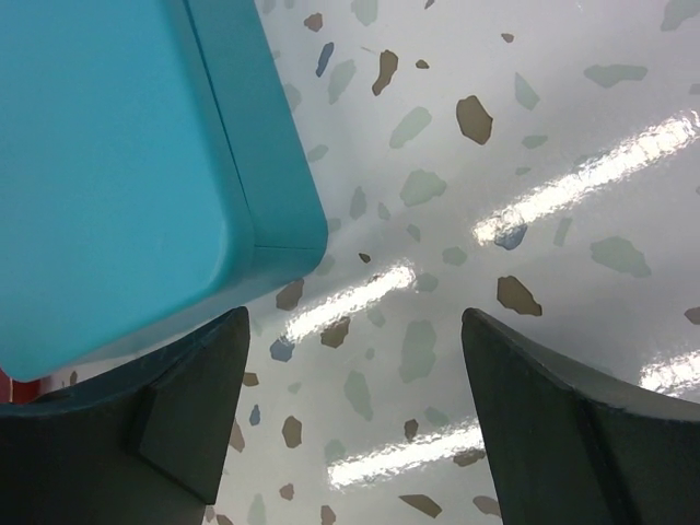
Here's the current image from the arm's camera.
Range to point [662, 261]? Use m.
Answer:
Roughly 0.140 metres.
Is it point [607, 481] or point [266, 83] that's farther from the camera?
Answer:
It would be point [266, 83].
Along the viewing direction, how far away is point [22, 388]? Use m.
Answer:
It's roughly 0.310 metres from the lens.
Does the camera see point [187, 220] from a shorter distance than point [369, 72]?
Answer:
yes
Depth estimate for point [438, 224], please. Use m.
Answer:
Its depth is about 0.176 metres.
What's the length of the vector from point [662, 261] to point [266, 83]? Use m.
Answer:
0.177 metres or so.
